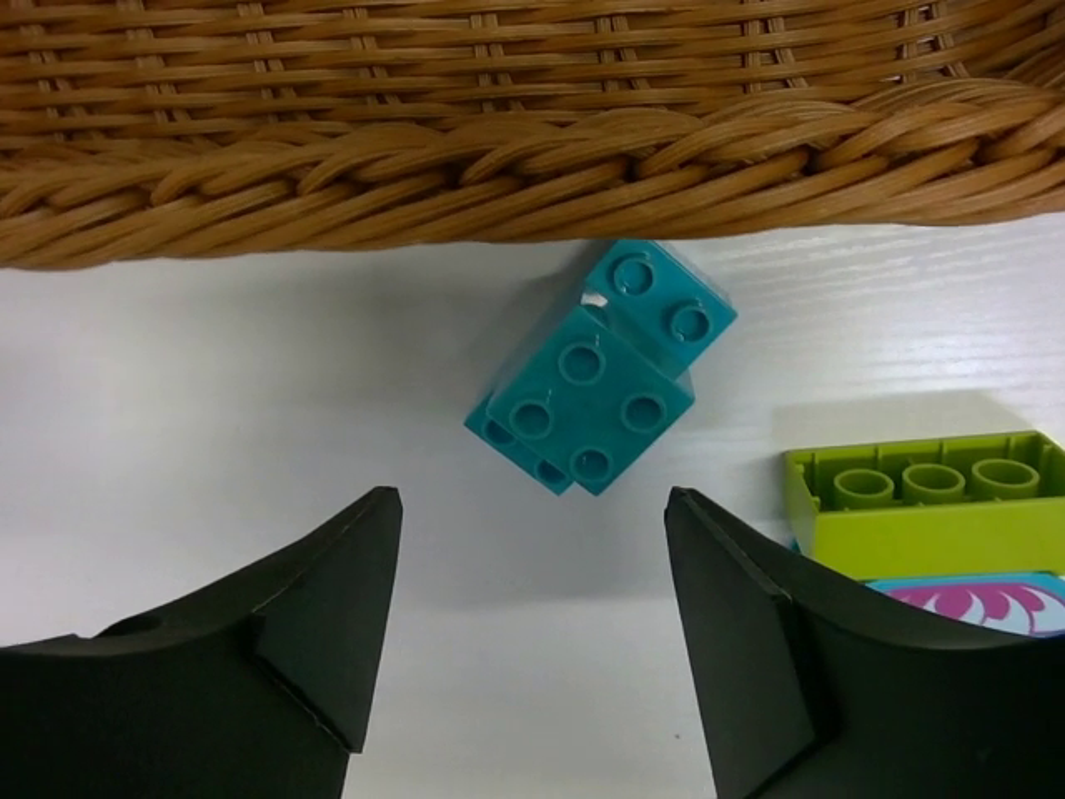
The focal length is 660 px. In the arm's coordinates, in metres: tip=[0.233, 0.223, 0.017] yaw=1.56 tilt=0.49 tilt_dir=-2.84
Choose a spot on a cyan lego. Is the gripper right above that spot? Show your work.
Cyan lego: pixel (586, 403)
Where the gripper would land: (539, 481)
Error right in the picture ≈ 0.013 m
Error up in the picture ≈ 0.026 m
Picture right, in the arm's axes = (cos(yaw), sin(yaw)) = (cos(1.56), sin(1.56)) = (0.011, 1.000)
Picture up, in the arm's axes = (-sin(yaw), cos(yaw)) = (-1.000, 0.011)
Move = error right × picture right + error up × picture up = 0.013 × (0.011, 1.000) + 0.026 × (-1.000, 0.011) = (-0.026, 0.013) m
Goal = tip + move = (0.233, 0.223) + (-0.026, 0.013) = (0.207, 0.236) m
Distance to move = √((-0.026)² + 0.013²) = 0.029 m
Lined up (within 0.02 m)? 0.029 ≥ 0.02, so no
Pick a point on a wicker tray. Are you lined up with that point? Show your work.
Wicker tray: pixel (187, 129)
Where the gripper would land: (539, 481)
Error right in the picture ≈ -0.084 m
Error up in the picture ≈ 0.080 m
Picture right, in the arm's axes = (cos(yaw), sin(yaw)) = (cos(1.56), sin(1.56)) = (0.011, 1.000)
Picture up, in the arm's axes = (-sin(yaw), cos(yaw)) = (-1.000, 0.011)
Move = error right × picture right + error up × picture up = -0.084 × (0.011, 1.000) + 0.080 × (-1.000, 0.011) = (-0.081, -0.083) m
Goal = tip + move = (0.233, 0.223) + (-0.081, -0.083) = (0.152, 0.140) m
Distance to move = √((-0.081)² + (-0.083)²) = 0.116 m
Lined up (within 0.02 m)? 0.116 ≥ 0.02, so no
